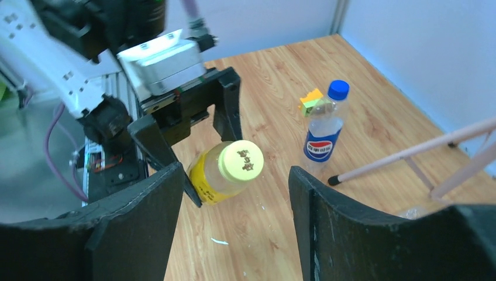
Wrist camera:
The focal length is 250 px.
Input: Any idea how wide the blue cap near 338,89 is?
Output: 0.029 m
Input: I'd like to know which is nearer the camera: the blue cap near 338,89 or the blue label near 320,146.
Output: the blue cap
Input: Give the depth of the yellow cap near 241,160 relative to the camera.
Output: 0.177 m
